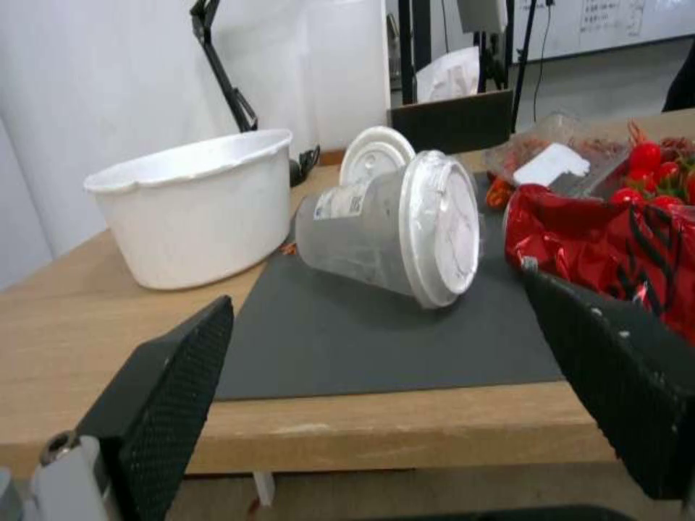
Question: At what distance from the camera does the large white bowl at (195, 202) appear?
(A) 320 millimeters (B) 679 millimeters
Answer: (A)

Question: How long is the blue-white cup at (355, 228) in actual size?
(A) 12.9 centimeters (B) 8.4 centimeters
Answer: (A)

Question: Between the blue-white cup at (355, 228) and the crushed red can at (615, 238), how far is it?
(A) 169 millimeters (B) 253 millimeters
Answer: (A)

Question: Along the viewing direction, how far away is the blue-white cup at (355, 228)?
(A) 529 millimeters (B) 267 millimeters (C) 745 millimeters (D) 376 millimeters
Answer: (B)

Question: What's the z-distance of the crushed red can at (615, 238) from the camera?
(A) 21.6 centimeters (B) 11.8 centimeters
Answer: (A)

